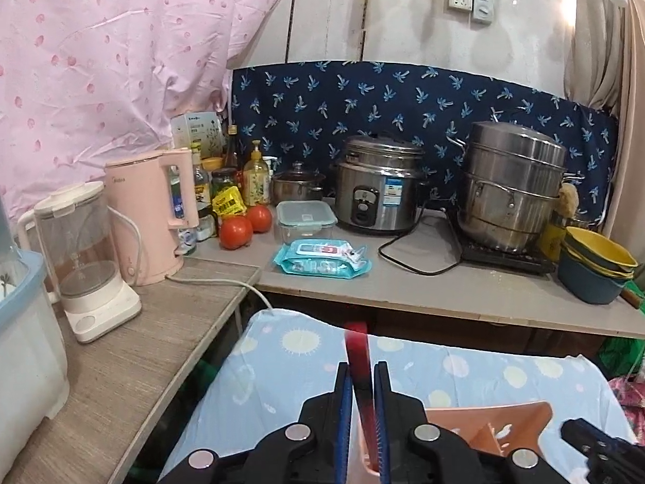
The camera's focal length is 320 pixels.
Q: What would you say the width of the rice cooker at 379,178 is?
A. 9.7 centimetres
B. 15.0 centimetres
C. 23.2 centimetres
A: C
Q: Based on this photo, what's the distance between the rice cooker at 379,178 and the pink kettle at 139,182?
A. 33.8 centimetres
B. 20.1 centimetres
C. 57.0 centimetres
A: C
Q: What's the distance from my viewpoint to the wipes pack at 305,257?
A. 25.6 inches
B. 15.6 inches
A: A
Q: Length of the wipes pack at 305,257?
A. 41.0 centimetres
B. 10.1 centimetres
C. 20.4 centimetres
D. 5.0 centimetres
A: C
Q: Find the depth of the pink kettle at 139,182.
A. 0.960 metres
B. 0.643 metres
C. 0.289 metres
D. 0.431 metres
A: D
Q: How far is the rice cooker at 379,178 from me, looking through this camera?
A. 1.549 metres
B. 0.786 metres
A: B
